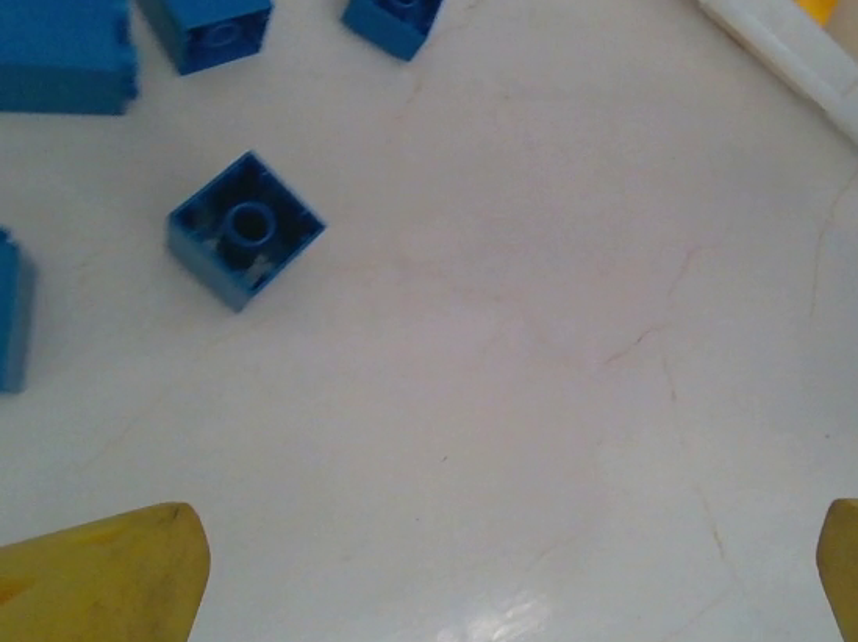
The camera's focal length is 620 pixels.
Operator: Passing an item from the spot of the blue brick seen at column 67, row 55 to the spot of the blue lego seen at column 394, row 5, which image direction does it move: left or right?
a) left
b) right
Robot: b
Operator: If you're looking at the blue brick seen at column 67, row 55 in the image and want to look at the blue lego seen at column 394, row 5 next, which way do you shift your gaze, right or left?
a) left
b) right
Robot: b
